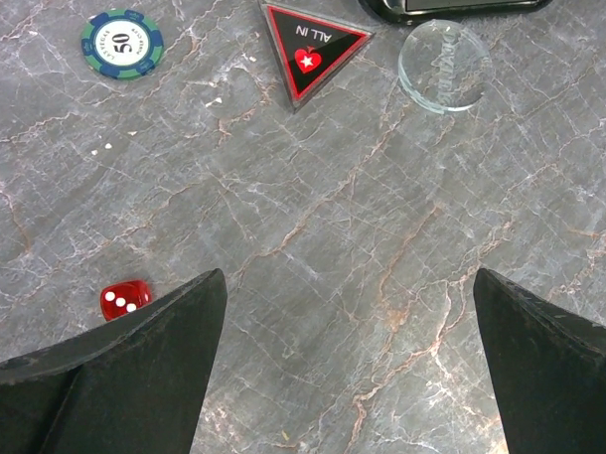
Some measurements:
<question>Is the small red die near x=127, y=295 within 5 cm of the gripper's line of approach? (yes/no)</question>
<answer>No.</answer>
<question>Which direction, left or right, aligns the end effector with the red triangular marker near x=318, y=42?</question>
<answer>left</answer>
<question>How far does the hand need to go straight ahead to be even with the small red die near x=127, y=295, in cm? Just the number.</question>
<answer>2.0</answer>
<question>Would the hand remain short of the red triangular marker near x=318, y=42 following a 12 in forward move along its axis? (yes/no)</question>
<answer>No.</answer>
